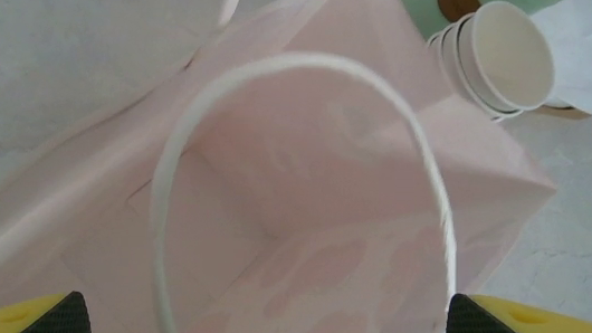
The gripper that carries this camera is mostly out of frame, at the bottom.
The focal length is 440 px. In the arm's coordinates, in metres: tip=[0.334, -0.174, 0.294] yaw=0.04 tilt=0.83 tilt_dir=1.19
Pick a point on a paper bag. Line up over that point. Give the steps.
Paper bag: pixel (279, 215)
Where the gripper would land: (119, 292)
Offset right in the image: about 0.113 m
Offset up in the image: about 0.059 m
Image right, in the arm's axes = (cos(yaw), sin(yaw)) = (cos(0.04), sin(0.04)) = (0.999, 0.040)
Image up, in the arm's axes = (-sin(yaw), cos(yaw)) = (-0.040, 0.999)
Move = offset right * image right + offset up * image up = 0.113 * (0.999, 0.040) + 0.059 * (-0.040, 0.999) = (0.111, 0.063) m
Target = tip + move = (0.334, -0.174) + (0.111, 0.063) = (0.445, -0.111) m
Length of the move = sqrt(0.111^2 + 0.063^2) = 0.128 m
Already lined up (within 0.02 m)? 0.128 >= 0.02, so no
